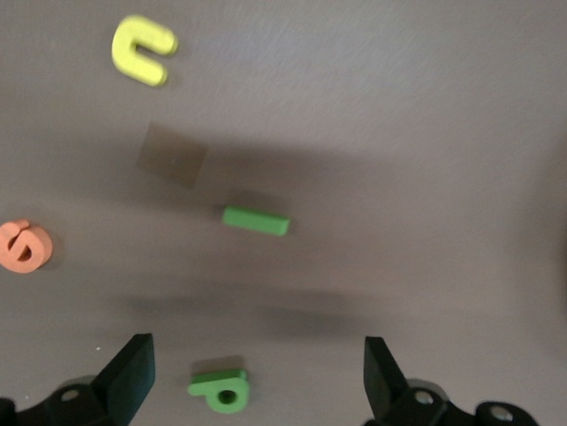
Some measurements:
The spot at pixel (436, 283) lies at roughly 198 millimeters from the camera.
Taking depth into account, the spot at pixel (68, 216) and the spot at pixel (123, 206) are 29 millimeters apart.
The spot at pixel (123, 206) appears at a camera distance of 184 millimeters.
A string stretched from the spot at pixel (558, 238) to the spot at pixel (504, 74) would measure 94 millimeters.
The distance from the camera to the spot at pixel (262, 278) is 195 millimeters.
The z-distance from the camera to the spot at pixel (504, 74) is 170 millimeters.
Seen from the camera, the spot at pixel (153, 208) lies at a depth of 184 millimeters.
